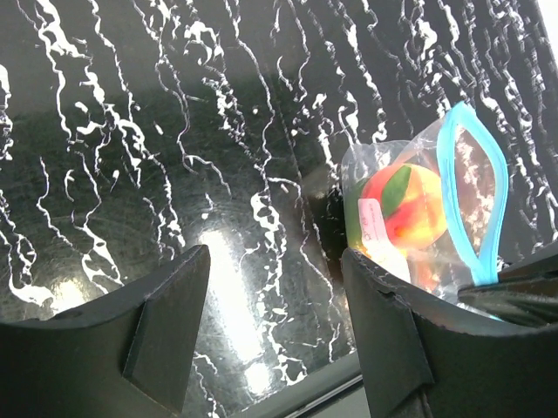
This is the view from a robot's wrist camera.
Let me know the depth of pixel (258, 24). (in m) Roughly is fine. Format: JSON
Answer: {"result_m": 0.38}
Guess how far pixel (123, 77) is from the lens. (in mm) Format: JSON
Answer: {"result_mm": 323}
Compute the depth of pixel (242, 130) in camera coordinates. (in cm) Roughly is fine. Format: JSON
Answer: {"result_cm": 36}
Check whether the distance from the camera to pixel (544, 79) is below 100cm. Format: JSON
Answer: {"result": true}
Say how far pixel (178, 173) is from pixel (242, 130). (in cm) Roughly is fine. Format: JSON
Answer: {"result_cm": 8}
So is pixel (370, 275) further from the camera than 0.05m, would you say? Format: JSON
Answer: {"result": true}
